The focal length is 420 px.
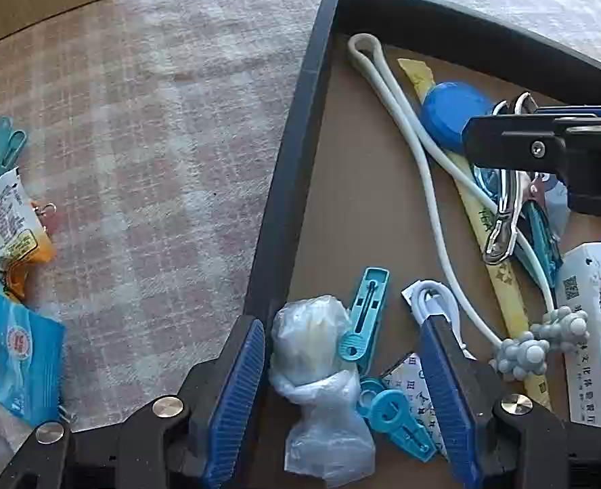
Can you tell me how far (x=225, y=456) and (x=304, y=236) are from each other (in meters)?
0.14

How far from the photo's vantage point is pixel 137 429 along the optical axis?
0.07 m

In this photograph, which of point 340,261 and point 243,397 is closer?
point 243,397

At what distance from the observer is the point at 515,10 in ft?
0.98

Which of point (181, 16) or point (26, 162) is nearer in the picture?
point (26, 162)

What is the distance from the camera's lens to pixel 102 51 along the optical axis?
0.24m

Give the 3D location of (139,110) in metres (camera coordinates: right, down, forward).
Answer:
(-0.098, -0.078, 0.225)

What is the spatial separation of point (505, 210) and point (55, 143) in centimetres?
25.7

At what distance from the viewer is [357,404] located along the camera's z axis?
16.0cm

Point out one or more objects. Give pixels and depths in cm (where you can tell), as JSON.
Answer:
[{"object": "metal clip", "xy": [505, 217], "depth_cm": 19.0}, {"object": "teal clothespin", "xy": [366, 312], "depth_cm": 17.2}, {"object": "clear plastic bag", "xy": [322, 366]}, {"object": "black tray", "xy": [281, 190], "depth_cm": 16.8}]

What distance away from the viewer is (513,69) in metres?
0.25

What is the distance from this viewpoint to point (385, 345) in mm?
190

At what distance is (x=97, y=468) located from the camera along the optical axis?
6.9 centimetres

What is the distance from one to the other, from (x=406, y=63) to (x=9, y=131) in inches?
9.70

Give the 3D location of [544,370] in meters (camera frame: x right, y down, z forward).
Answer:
(0.105, 0.058, 0.154)

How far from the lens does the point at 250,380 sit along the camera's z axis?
0.340 feet

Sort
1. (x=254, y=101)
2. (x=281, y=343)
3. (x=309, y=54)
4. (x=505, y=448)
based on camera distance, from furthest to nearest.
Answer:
(x=254, y=101), (x=309, y=54), (x=281, y=343), (x=505, y=448)

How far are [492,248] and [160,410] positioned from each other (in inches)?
6.94
